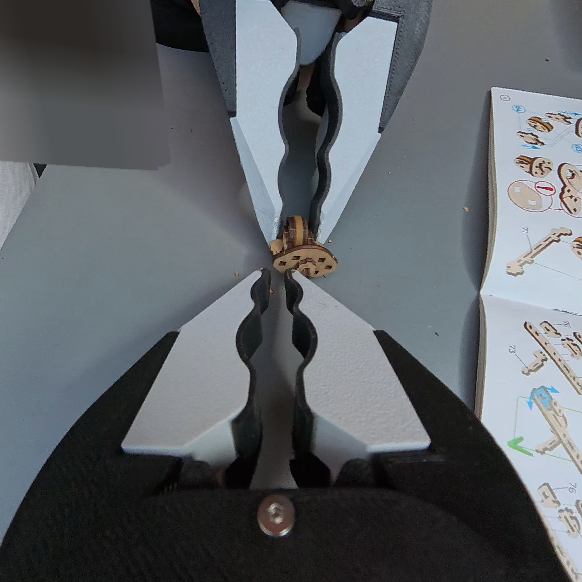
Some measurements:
In camera coordinates, the spot at pixel x=400, y=35 has a depth of 13.3 cm.
In this image, the depth of the spot at pixel x=291, y=389 is roughly 14.7 cm.
The straight-line distance between the spot at pixel x=491, y=18 and the spot at pixel x=291, y=389 is 30.7 cm.
The distance between the lens and the spot at pixel x=387, y=199 is 18.6 cm.
The image puts the spot at pixel x=444, y=178 at a depth of 19.1 cm.
